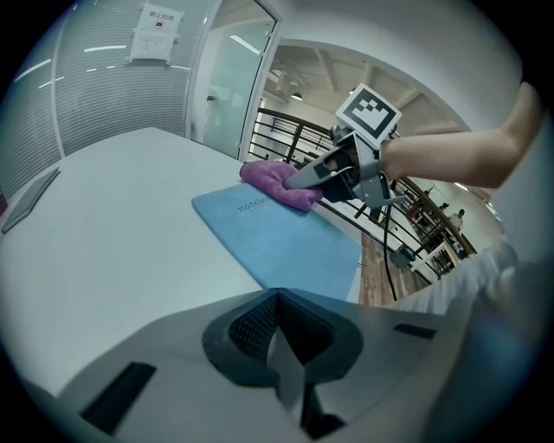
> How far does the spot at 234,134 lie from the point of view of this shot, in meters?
Approx. 1.755 meters
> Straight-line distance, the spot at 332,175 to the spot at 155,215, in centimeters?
Approx. 23.3 centimeters
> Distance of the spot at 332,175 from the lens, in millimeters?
Approx. 163 millimeters
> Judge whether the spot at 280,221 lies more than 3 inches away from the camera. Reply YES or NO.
YES
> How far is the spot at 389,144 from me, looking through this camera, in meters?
Approx. 0.132 meters
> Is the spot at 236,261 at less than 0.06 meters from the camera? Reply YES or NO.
NO
